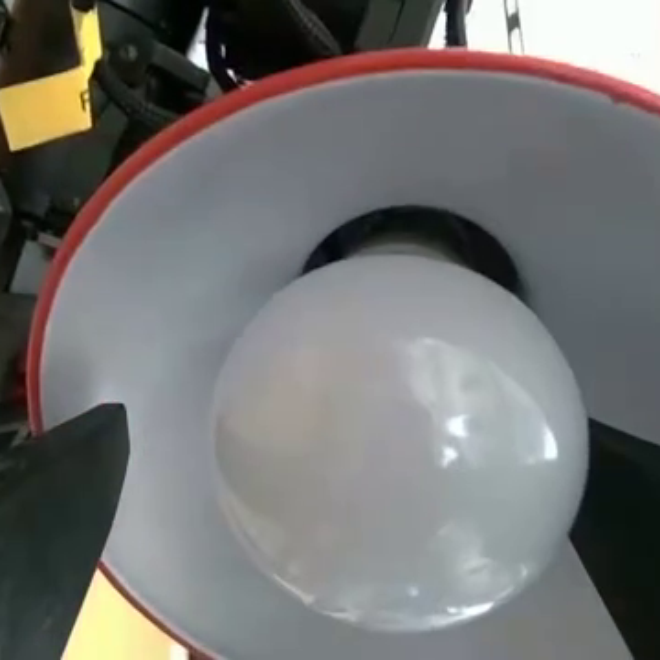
> How far is the lightbulb from where the fingertips are?
(A) 3.2 centimeters (B) 8.3 centimeters (C) 5.1 centimeters (D) 2.0 centimeters
A
